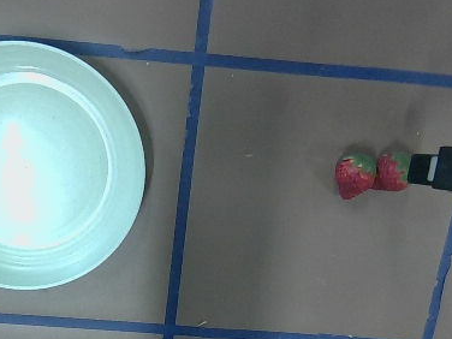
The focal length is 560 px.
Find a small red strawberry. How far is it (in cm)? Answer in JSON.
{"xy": [355, 171], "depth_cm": 44.9}
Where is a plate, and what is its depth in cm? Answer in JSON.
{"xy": [21, 156], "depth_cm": 45.9}
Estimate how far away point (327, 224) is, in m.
0.487
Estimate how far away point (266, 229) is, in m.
0.487
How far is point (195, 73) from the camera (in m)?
0.451
